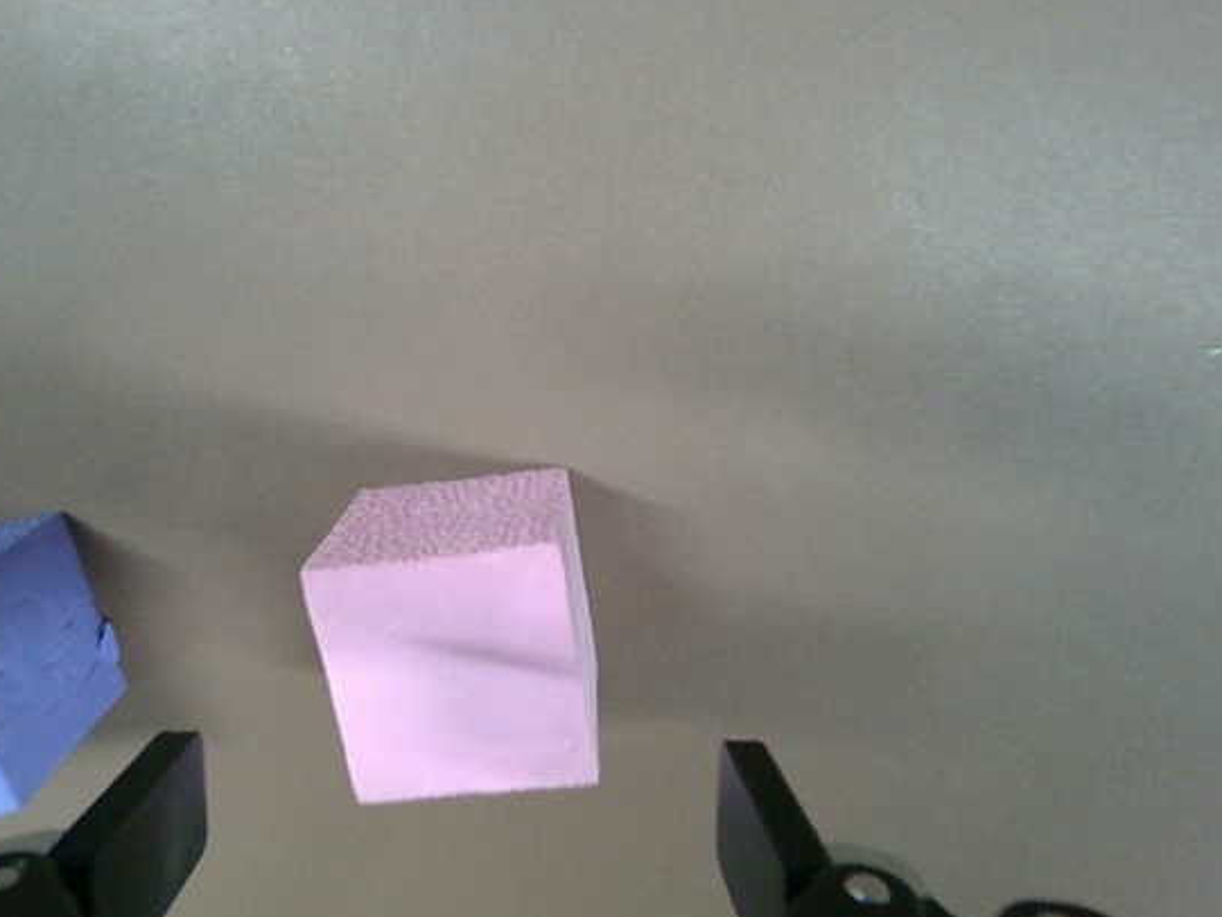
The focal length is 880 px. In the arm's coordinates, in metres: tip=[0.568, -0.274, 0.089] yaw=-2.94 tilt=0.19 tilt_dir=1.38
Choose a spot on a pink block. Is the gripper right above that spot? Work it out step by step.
Pink block: at (448, 604)
Where the gripper would land: (484, 682)
Error right in the image ≈ -0.007 m
Error up in the image ≈ 0.019 m
Image right, in the arm's axes = (cos(yaw), sin(yaw)) = (cos(-2.94), sin(-2.94)) = (-0.980, -0.200)
Image up, in the arm's axes = (-sin(yaw), cos(yaw)) = (0.200, -0.980)
Move = error right × image right + error up × image up = -0.007 × (-0.980, -0.200) + 0.019 × (0.200, -0.980) = (0.011, -0.017) m
Target = tip + move = (0.568, -0.274) + (0.011, -0.017) = (0.579, -0.291) m
Distance to move = √(0.011² + (-0.017)²) = 0.02025 m
Lined up (within 0.02 m)? 0.02025 ≥ 0.02, so no
